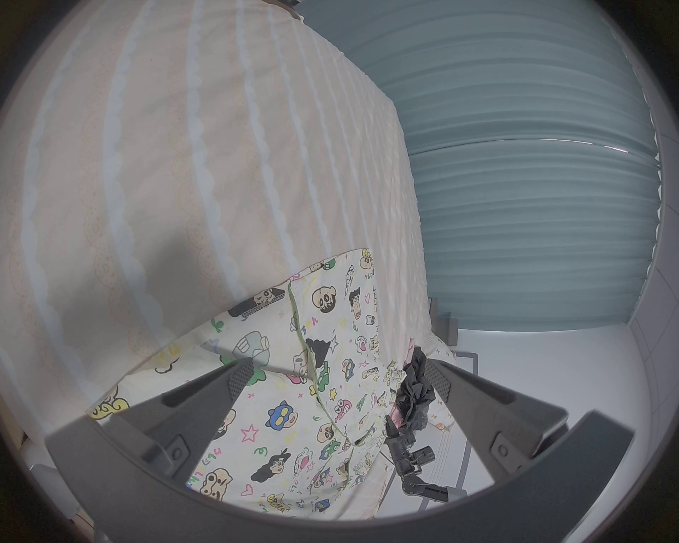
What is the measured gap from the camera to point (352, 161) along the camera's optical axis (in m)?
0.358

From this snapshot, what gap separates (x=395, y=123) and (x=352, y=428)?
1171 mm

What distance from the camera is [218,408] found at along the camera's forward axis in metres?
0.054

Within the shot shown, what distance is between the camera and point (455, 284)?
4.705 ft

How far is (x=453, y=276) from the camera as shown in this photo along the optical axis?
140.4 centimetres

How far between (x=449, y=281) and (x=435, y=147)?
41.86 inches

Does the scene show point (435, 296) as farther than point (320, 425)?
Yes

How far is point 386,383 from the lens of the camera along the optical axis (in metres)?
0.486

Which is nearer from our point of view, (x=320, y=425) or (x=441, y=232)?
(x=320, y=425)

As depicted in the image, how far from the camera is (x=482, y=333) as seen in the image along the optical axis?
59.32 inches

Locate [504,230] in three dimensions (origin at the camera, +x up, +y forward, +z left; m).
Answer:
(0.288, 1.010, -1.173)

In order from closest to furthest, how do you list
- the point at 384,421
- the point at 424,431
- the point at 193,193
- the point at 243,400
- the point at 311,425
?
1. the point at 193,193
2. the point at 243,400
3. the point at 311,425
4. the point at 384,421
5. the point at 424,431

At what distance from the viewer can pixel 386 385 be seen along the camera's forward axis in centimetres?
48.6

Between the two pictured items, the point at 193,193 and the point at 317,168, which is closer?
the point at 193,193

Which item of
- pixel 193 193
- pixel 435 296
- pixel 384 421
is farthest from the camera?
pixel 435 296

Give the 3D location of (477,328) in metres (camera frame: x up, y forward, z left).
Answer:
(-0.587, 1.560, -1.428)

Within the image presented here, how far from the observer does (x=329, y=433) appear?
26.2cm

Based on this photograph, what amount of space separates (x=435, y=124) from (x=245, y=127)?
1.263 m

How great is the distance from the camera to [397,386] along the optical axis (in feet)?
1.847

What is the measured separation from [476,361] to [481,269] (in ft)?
2.637

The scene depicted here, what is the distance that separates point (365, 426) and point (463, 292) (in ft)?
5.126

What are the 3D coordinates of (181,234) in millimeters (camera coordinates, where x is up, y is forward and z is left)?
(30, 118, 127)

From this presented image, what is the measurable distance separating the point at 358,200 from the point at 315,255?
7.35 inches
